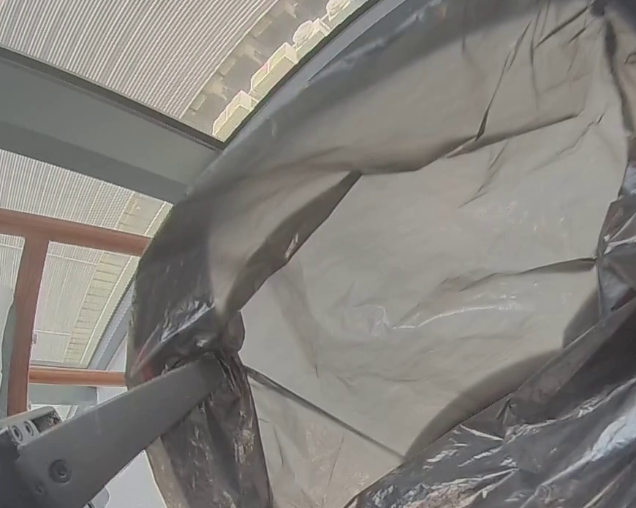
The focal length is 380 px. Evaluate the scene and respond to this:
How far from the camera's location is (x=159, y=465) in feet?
0.401

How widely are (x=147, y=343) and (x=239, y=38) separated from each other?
76.9 cm

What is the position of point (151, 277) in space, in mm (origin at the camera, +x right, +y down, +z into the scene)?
(-55, 6, 130)

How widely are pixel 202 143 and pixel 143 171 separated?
170 millimetres

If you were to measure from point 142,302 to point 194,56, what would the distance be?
784mm

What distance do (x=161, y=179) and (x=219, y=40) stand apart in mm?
290

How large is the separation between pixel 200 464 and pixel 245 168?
0.099 meters

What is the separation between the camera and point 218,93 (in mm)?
850

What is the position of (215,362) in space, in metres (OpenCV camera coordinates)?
(-0.038, 0.036, 0.138)

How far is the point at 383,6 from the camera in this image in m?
0.639

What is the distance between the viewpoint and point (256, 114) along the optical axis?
2.812 ft

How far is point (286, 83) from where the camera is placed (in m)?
0.790

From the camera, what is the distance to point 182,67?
78.9 centimetres

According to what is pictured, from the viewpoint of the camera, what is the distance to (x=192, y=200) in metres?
0.123

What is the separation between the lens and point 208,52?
2.525 feet

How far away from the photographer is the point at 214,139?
0.945 m

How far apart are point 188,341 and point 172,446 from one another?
3.6 centimetres

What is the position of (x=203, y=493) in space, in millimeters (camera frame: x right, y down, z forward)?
(-46, 80, 123)
